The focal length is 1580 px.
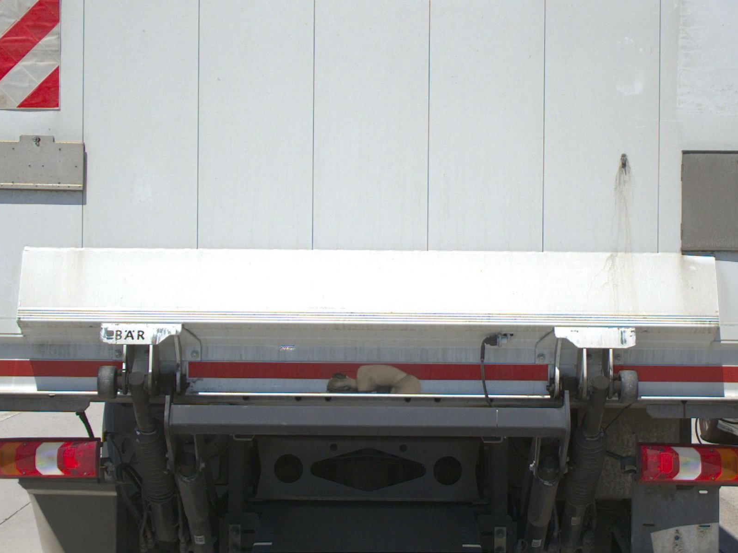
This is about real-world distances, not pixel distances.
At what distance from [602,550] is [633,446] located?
41.5 inches

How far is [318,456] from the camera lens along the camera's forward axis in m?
5.22

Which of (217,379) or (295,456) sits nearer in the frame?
(217,379)

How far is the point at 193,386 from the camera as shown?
15.8 feet

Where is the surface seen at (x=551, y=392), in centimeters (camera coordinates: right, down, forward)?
(55, 35, 478)

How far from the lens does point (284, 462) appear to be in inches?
203

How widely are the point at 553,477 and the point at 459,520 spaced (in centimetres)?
207

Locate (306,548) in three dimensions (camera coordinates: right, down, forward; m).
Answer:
(-0.21, 0.91, 5.33)

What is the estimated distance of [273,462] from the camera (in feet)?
16.8

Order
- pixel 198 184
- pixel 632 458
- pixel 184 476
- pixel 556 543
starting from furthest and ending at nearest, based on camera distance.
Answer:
pixel 184 476 → pixel 632 458 → pixel 556 543 → pixel 198 184

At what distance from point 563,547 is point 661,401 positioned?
2.24 feet

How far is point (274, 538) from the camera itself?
512 cm

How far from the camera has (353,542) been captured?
5.38 m

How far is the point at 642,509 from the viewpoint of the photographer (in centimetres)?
507

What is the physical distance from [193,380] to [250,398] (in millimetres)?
287

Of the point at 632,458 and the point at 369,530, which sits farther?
the point at 632,458

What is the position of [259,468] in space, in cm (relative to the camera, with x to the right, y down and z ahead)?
(-37, 65, 538)

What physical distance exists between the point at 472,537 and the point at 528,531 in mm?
207

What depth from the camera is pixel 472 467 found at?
516 centimetres

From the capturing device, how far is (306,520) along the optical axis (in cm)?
542

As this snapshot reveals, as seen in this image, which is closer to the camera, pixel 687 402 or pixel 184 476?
pixel 687 402

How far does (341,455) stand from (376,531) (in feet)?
0.95

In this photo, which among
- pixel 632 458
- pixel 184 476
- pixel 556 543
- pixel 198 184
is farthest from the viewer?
pixel 184 476
